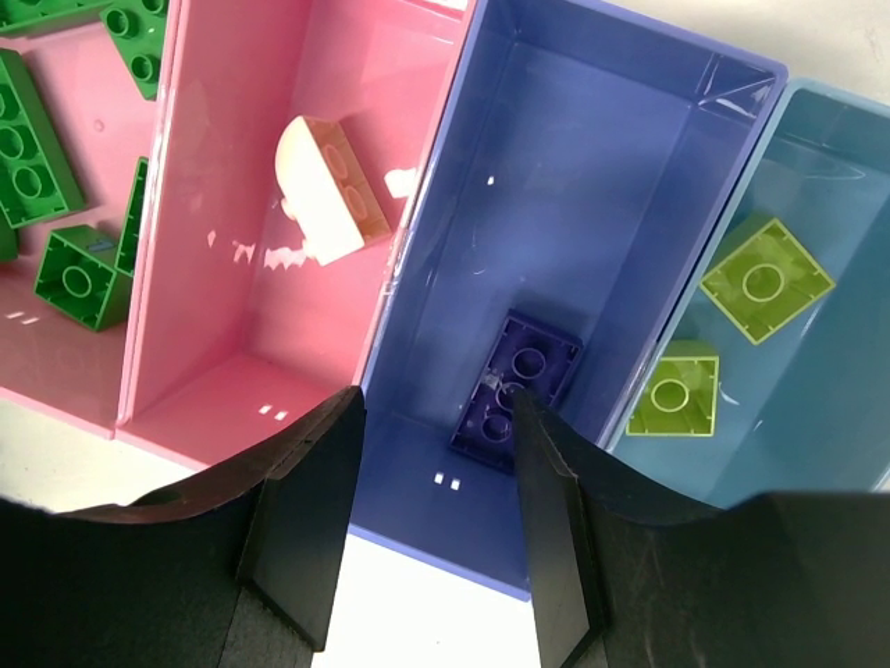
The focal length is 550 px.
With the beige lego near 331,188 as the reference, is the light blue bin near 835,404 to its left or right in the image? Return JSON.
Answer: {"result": "right"}
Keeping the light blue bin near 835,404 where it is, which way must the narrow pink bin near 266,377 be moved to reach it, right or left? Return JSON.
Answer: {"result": "right"}
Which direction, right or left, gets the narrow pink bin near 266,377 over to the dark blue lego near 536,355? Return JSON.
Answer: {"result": "right"}
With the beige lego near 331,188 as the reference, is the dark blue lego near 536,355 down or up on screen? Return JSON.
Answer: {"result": "down"}
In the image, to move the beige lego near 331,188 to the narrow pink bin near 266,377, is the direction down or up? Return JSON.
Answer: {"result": "down"}
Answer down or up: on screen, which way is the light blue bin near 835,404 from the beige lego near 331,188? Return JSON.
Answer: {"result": "down"}
